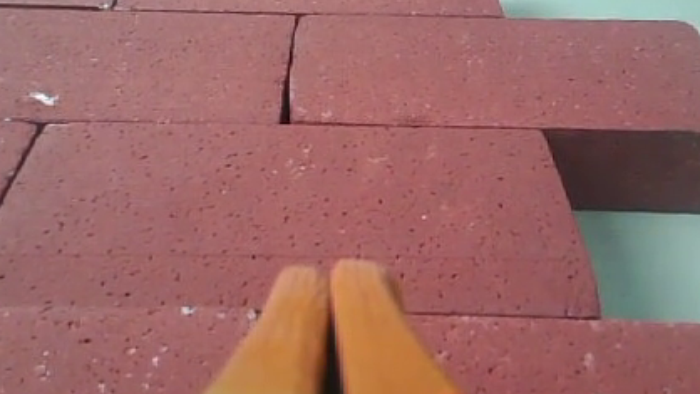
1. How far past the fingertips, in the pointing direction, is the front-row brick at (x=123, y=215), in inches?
approximately 8.0 inches
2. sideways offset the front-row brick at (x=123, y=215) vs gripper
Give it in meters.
0.085 meters left
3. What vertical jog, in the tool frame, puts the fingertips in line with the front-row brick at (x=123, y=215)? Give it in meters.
0.089 meters down
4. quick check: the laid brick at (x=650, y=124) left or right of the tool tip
right
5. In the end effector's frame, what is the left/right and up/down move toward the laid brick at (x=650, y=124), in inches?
6.1 inches right and 3.0 inches down
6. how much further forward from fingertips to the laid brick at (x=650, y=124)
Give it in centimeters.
approximately 26.9 centimeters
